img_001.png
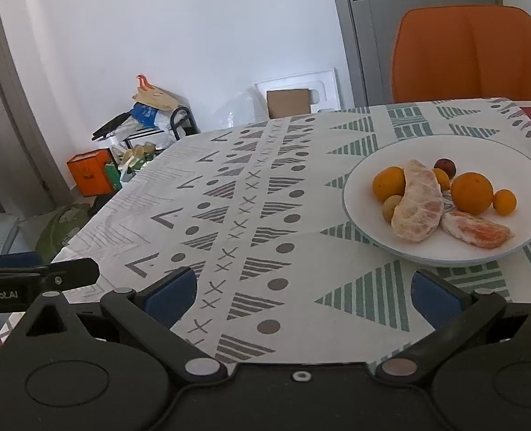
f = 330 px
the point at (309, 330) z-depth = 0.25m.
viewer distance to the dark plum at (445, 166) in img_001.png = 0.32m.
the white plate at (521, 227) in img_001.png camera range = 0.23m.
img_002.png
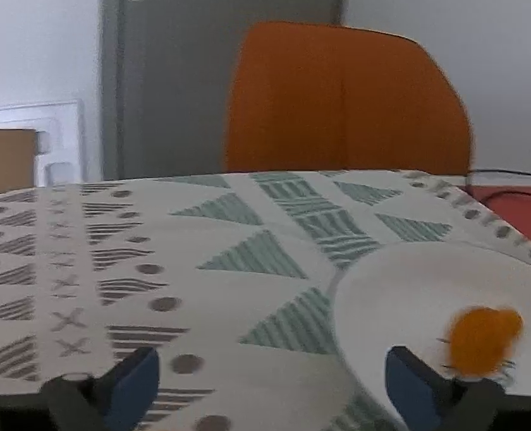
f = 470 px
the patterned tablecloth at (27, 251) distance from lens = 0.34m.
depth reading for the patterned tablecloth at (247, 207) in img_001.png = 0.41m.
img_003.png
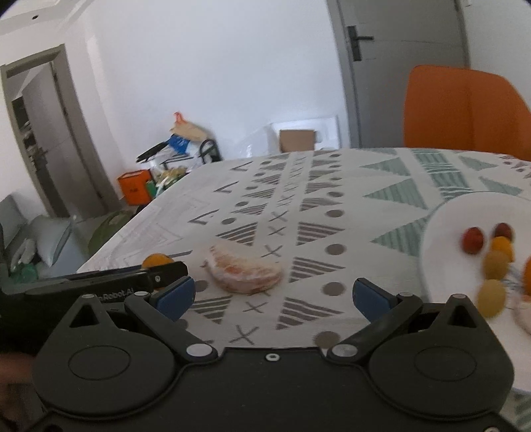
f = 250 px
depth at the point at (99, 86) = 1.75m.
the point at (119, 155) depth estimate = 2.20m.
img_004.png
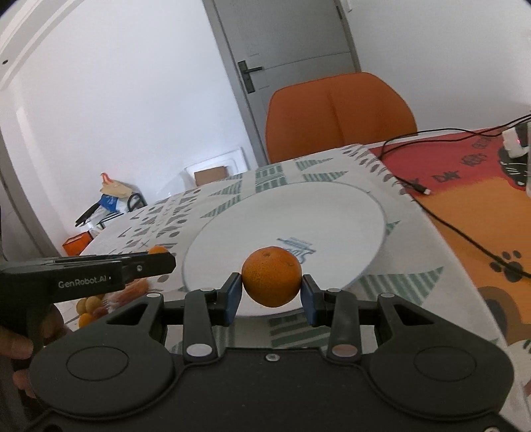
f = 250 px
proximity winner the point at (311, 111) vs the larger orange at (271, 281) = The larger orange at (271, 281).
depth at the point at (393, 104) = 0.63m.
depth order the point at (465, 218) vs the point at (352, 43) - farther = The point at (352, 43).
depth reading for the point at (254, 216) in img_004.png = 0.31m.
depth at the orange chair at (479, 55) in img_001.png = 0.63m.
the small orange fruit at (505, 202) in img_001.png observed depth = 0.25m.
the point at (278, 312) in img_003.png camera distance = 0.18m.
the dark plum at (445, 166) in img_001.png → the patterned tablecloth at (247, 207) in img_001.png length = 0.23m.
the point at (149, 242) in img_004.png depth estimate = 0.37m.
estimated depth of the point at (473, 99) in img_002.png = 1.09m.
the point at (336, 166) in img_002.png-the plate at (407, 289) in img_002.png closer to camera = The plate at (407, 289) in img_002.png.
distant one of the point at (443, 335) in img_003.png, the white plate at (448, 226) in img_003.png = The white plate at (448, 226) in img_003.png.
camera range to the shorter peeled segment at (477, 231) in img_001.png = 0.24m.
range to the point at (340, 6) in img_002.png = 1.65m.
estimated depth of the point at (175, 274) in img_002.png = 0.33m.
